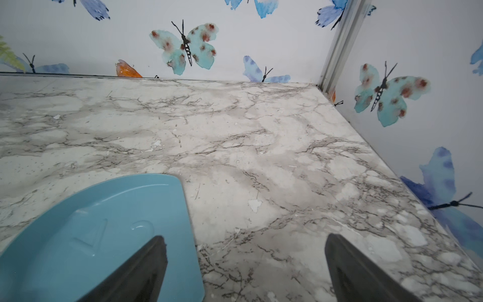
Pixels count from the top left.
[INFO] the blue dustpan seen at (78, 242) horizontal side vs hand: left
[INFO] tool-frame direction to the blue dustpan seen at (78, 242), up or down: down
